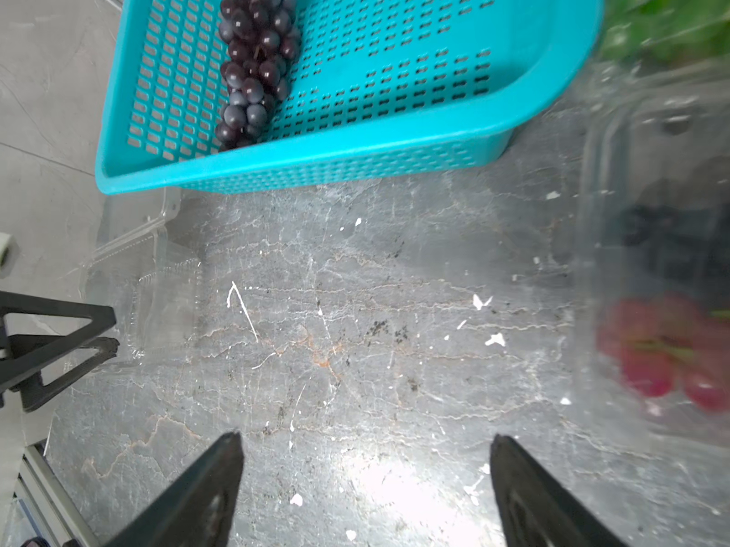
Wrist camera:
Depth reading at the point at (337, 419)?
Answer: 23.9 centimetres
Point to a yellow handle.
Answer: not in frame
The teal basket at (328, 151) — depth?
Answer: 14.1 centimetres
